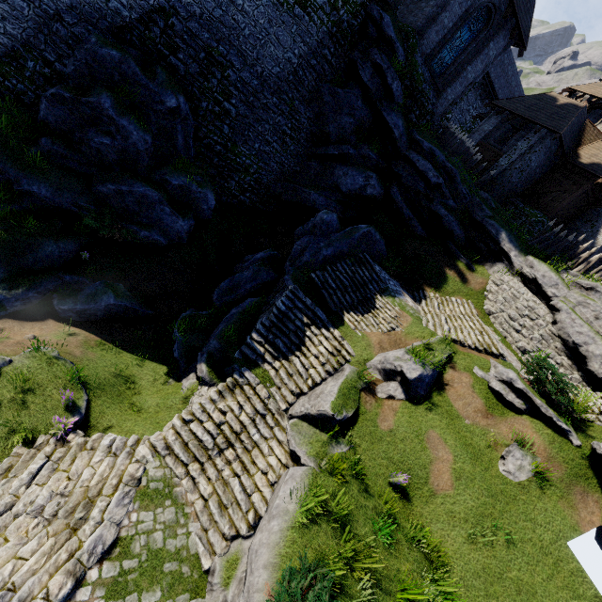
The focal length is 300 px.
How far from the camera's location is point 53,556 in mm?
6258

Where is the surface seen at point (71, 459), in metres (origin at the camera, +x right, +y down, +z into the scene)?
(-6.06, 4.19, 7.96)

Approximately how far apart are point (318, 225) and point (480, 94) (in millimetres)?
31807

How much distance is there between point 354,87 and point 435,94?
623 cm

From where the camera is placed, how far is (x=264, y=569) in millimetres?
6434

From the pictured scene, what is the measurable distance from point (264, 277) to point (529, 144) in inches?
864

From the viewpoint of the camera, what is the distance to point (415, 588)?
761 cm

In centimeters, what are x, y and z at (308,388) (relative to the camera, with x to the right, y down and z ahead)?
(27, 334, 1142)

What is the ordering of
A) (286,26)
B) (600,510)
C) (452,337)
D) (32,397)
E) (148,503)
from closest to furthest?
(148,503)
(32,397)
(600,510)
(452,337)
(286,26)

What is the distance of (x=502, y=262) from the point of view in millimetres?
18812

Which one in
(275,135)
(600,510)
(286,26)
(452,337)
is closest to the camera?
(600,510)

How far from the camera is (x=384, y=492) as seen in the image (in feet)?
31.1

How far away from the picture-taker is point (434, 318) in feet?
52.9

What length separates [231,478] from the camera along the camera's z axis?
8.81 meters

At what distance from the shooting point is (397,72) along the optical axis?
660 inches

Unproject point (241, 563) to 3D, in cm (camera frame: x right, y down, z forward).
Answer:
(-151, 665, 761)

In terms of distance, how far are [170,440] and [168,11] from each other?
17801 mm

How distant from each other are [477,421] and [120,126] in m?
18.8

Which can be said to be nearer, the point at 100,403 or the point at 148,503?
the point at 148,503

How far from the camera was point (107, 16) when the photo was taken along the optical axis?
516 inches

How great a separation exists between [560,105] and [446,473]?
91.0 ft

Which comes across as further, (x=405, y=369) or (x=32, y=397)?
(x=405, y=369)

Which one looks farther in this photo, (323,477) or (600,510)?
(600,510)
